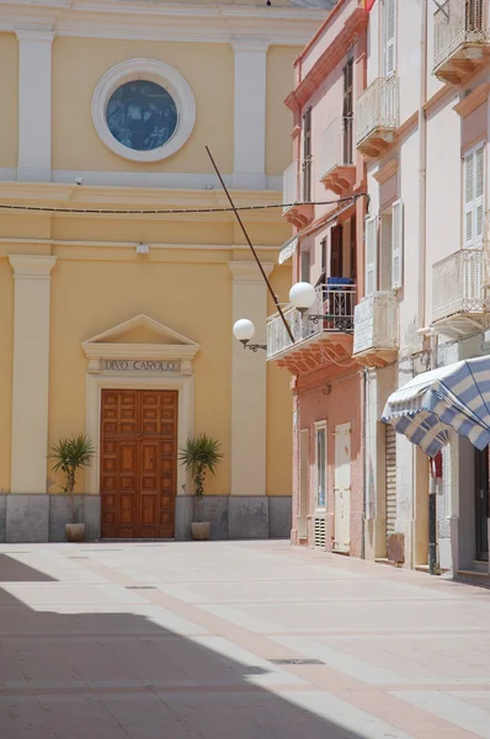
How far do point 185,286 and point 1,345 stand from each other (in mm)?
4575

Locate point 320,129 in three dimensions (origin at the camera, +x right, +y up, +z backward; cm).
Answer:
(146, 462, -2992)

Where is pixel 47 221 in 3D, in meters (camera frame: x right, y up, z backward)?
(-4.65, 3.49, -36.47)

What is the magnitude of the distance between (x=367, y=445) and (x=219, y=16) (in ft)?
49.5

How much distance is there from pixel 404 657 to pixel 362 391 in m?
14.4

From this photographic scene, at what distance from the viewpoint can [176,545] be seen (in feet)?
108

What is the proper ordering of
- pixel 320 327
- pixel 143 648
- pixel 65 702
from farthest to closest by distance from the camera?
pixel 320 327
pixel 143 648
pixel 65 702

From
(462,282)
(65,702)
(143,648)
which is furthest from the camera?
(462,282)

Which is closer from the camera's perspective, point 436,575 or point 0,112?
point 436,575

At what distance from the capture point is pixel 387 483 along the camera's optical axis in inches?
986

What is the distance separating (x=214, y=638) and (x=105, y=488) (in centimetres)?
2327

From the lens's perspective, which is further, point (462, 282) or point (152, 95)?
point (152, 95)

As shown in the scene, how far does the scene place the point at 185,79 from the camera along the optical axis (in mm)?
37438

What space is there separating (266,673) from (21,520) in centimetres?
2508

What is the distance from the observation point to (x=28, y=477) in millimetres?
35562

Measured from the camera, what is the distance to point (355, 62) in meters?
27.1

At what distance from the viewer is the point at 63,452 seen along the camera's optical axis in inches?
1384

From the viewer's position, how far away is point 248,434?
36.5 m

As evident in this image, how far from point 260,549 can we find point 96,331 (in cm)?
875

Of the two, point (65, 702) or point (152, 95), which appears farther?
point (152, 95)

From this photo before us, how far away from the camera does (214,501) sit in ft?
119

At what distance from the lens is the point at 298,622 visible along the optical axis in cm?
1458

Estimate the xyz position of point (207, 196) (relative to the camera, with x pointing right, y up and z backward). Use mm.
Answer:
(-889, 4095, -36688)
